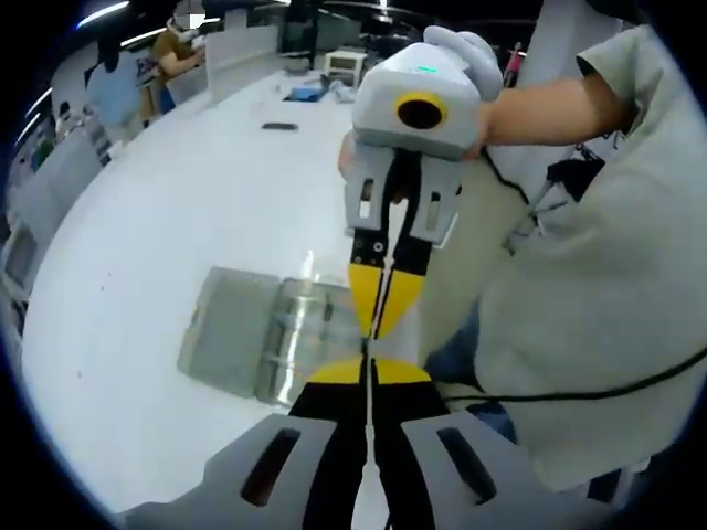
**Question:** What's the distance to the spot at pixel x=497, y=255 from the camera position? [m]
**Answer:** around 1.580 m

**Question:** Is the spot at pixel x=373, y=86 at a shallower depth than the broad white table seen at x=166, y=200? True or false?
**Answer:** true

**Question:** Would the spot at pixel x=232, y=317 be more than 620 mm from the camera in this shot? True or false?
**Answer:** false

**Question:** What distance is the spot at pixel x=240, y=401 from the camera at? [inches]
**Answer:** around 8.9 in

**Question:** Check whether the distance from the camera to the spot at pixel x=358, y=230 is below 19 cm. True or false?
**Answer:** true

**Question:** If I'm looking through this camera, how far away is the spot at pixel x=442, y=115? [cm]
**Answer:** around 10.0 cm

